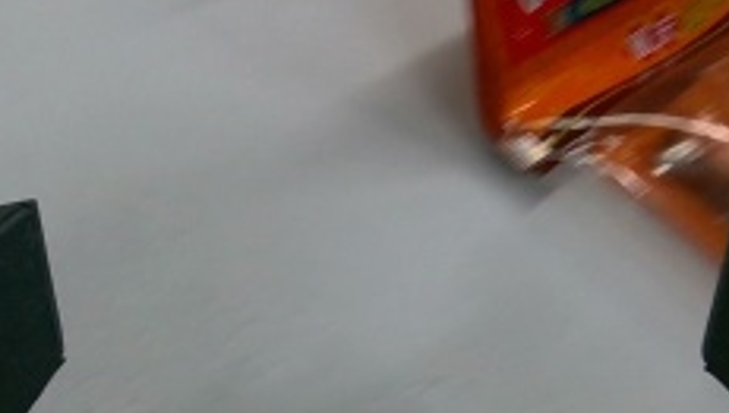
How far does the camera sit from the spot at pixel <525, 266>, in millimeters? 155 mm
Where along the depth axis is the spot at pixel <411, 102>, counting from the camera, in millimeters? 182 mm
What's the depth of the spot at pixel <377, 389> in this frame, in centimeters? 13.2 cm
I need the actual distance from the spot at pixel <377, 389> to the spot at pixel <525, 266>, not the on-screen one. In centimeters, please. 4.6 cm
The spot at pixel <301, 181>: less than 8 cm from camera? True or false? False
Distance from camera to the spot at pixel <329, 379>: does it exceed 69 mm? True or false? True
